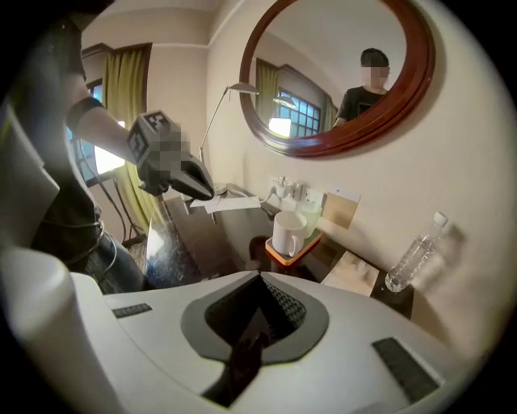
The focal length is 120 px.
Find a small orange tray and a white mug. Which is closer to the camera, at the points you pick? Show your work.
Small orange tray: pixel (283, 259), depth ~ 30.4 cm
White mug: pixel (289, 223), depth ~ 33.7 cm
Comparison: 30.4 < 33.7
Closer: small orange tray
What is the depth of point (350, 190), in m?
0.303
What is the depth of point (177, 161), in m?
0.193
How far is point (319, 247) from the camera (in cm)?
35.7
